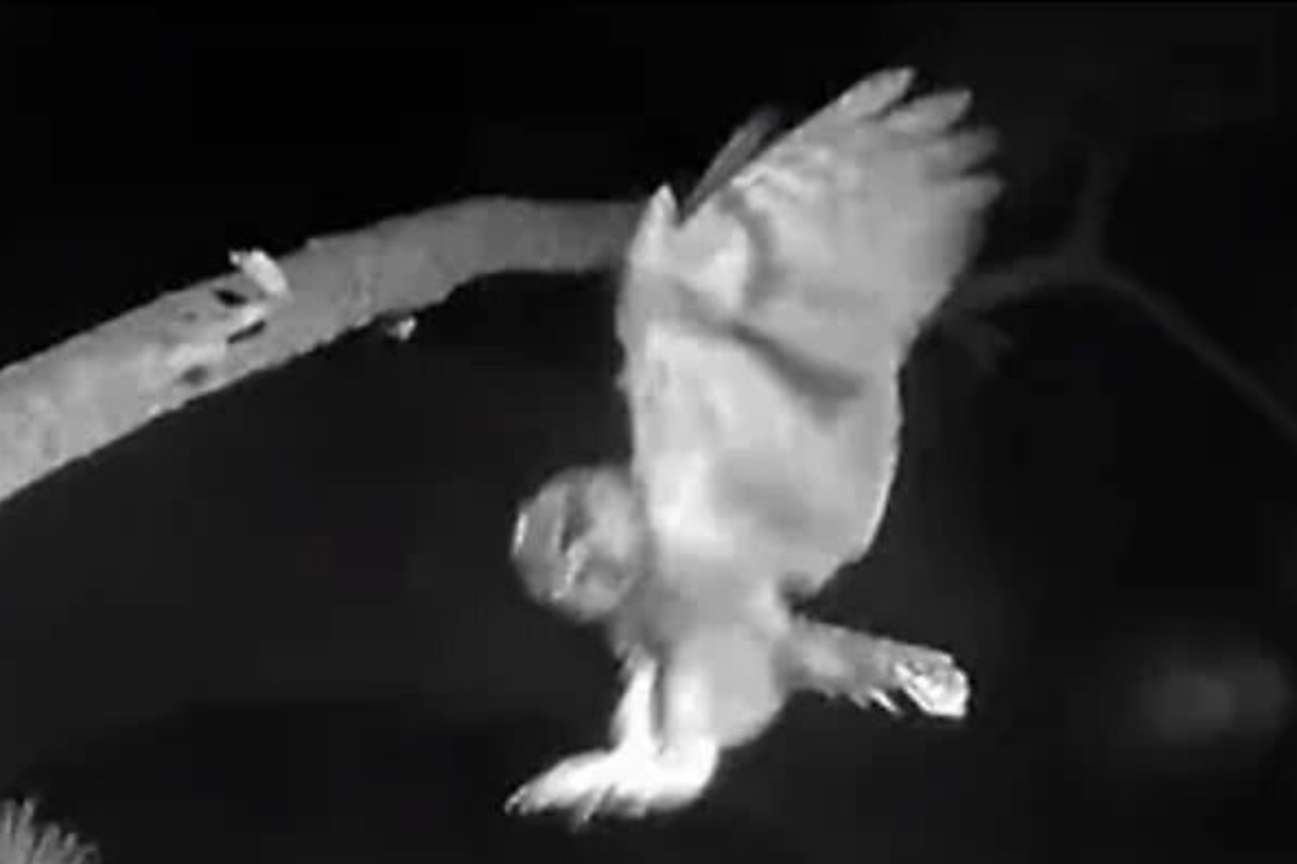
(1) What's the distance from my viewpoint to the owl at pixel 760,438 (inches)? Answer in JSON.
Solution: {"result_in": 131.8}
